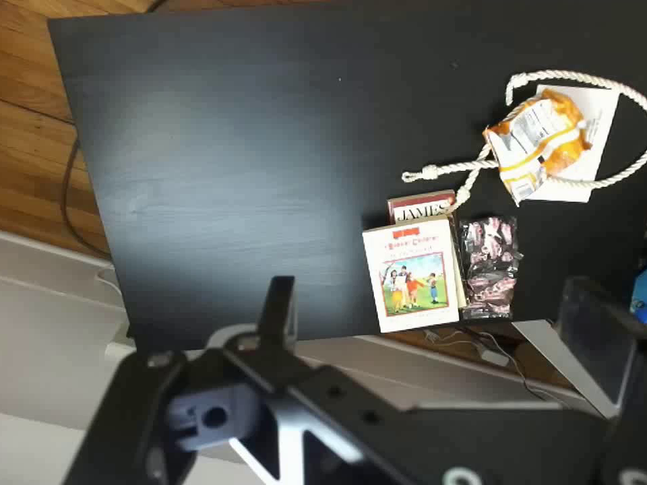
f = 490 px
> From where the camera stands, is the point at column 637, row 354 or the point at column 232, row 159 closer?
the point at column 637, row 354
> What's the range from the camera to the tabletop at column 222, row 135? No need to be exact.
74 centimetres
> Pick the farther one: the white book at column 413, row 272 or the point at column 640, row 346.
the white book at column 413, row 272
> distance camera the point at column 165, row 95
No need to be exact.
71 centimetres
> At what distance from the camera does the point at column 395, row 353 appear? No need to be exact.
149 centimetres
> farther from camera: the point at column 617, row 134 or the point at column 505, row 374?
the point at column 505, row 374
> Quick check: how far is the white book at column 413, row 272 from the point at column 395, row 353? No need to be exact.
75 centimetres
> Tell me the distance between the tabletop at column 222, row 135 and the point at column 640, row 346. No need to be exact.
69 centimetres
